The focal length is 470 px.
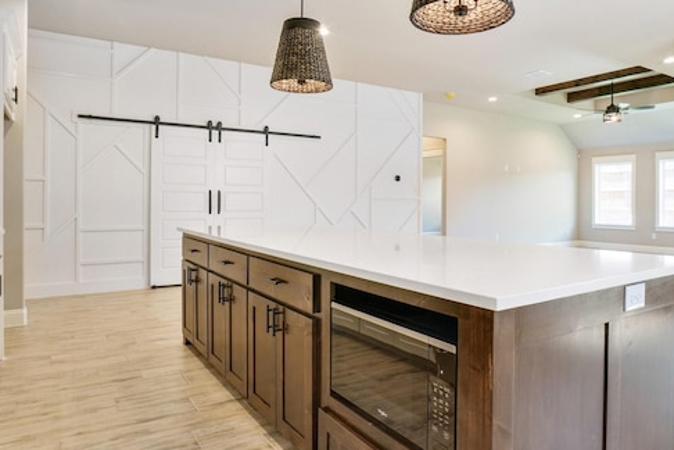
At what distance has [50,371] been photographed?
9.77ft

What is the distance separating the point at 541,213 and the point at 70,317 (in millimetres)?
9472

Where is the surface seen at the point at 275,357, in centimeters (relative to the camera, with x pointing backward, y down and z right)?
(-206, 58, -27)

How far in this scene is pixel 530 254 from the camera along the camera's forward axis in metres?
1.79

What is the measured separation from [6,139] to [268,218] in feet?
10.6

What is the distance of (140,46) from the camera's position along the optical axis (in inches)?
221

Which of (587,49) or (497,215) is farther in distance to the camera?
(497,215)

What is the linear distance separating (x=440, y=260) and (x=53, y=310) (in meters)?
4.31

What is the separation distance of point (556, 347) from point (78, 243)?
212 inches

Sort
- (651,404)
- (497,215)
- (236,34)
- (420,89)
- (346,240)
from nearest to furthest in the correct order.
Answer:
(651,404), (346,240), (236,34), (420,89), (497,215)

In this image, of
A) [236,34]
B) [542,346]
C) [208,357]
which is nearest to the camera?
[542,346]

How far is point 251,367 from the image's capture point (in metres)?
2.31

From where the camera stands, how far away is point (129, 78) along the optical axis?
5.58m

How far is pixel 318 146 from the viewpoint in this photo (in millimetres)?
6960

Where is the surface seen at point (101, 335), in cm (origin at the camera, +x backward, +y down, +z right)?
(-376, 88, -187)

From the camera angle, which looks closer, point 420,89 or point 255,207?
point 255,207

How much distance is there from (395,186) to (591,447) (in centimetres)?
668

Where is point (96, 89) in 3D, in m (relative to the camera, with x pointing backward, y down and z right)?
(-5.40, -1.55, -2.75)

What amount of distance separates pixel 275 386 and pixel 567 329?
4.27 feet

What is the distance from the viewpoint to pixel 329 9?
4487 mm

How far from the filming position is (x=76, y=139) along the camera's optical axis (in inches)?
209

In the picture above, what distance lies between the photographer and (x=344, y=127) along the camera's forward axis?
7.22m

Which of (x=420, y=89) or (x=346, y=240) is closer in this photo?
(x=346, y=240)
